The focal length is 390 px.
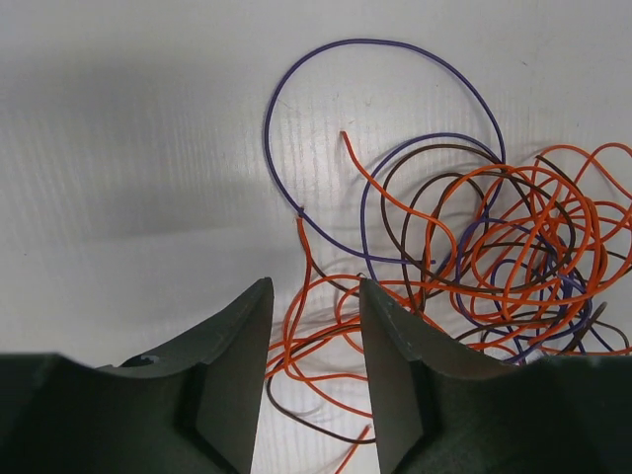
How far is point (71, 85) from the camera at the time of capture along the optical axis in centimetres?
14.2

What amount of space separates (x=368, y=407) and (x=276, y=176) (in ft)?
0.433

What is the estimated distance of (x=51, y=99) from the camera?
0.463 ft

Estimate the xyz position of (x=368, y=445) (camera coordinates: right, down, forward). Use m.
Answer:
(0.035, 0.108, 0.215)

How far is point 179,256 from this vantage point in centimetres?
16.5

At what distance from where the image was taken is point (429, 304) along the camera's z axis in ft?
0.660

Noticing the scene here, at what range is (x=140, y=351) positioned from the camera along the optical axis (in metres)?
0.171

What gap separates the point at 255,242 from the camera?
172 mm

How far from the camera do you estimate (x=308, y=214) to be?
0.175 metres

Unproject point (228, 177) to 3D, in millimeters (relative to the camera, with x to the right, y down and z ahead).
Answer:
(-33, -31, 163)

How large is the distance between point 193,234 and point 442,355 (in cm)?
12.0

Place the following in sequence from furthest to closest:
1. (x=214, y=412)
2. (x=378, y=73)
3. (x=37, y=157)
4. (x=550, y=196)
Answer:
1. (x=550, y=196)
2. (x=378, y=73)
3. (x=37, y=157)
4. (x=214, y=412)

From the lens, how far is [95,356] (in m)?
0.167

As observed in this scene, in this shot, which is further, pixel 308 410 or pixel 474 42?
pixel 308 410

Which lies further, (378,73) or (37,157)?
(378,73)

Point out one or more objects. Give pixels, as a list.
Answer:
- cables [513, 259]

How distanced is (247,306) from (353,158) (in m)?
0.089

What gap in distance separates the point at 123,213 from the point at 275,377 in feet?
0.336
